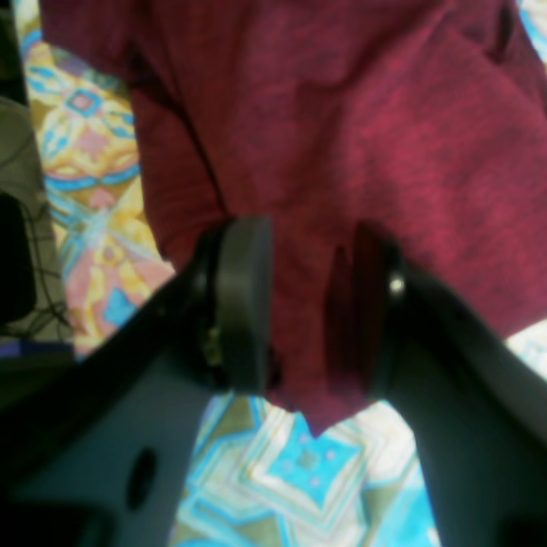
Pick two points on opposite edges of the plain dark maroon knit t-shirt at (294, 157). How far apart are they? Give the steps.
Physical span ≈ 19.8 cm
Opposite edges: (154, 234), (525, 33)
Span in pixels = √((525 − 154)² + (234 − 33)²) = 422 px
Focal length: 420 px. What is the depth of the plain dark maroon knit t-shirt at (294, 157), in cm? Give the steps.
Depth = focal length × physical span / span in pixels = 420 × 19.8 / 422 = 19.7 cm
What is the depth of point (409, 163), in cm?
18.8
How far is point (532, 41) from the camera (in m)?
0.204
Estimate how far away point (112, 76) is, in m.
0.200
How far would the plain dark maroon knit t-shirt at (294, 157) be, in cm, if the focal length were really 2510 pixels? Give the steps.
Depth = focal length × physical span / span in pixels = 2510 × 19.8 / 422 = 117.8 cm
